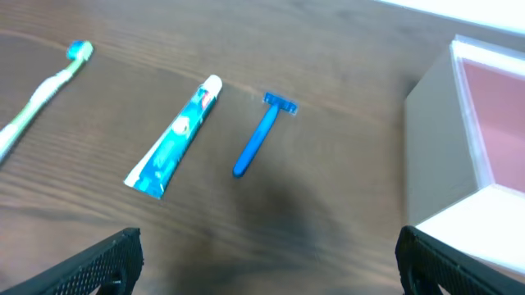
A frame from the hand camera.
The left/right gap between the gripper fingers and the green toothbrush measures 21.5 cm left.
The fingertips would draw level with the green toothbrush after a forward move of 25.7 cm.
